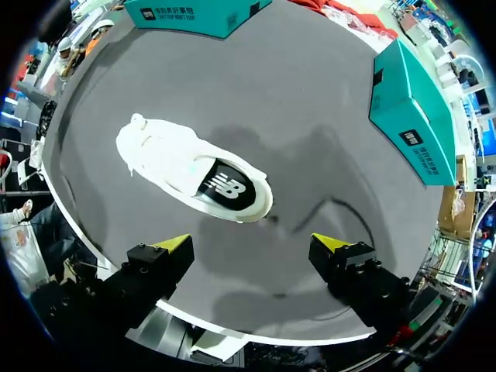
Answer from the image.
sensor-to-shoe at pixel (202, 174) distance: 19 cm
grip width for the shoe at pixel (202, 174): 8 cm
